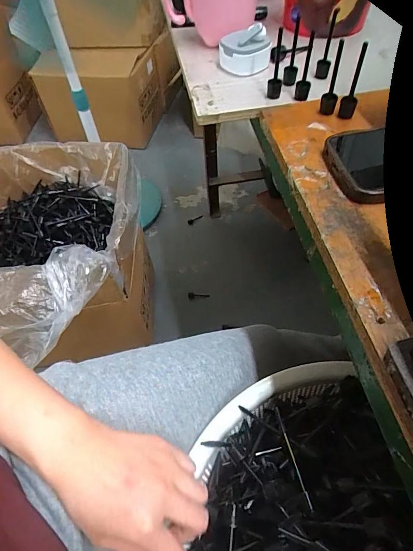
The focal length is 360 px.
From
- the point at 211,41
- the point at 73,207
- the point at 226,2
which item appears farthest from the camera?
the point at 73,207

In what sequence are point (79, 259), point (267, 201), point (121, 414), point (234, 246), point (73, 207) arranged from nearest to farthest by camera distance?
1. point (121, 414)
2. point (79, 259)
3. point (73, 207)
4. point (267, 201)
5. point (234, 246)

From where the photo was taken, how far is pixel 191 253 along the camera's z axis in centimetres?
120.2

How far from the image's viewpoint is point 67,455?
25.4 cm

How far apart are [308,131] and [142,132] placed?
4.173 feet

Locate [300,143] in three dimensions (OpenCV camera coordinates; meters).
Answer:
(0.085, -0.120, 0.324)

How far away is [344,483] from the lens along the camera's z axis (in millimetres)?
290

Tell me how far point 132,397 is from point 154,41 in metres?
1.474

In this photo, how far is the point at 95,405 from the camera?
319mm

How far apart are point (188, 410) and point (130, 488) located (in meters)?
0.113

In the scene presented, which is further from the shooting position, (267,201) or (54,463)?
(267,201)

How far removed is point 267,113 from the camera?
359 mm

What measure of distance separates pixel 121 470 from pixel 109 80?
133.6 cm

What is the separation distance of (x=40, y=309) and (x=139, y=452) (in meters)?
0.362

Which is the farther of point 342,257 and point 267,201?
point 267,201

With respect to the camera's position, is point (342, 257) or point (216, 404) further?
point (216, 404)

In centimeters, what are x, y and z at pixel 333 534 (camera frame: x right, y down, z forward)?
(9.7, 19.7, 27.1)

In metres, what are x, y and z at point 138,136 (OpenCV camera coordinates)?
(-0.282, -0.574, 1.470)

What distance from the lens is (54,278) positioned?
56.9 centimetres

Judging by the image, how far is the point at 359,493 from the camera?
0.912 ft

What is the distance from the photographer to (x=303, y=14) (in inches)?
17.22

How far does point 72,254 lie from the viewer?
0.583 meters

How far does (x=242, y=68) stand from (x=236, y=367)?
0.342 m
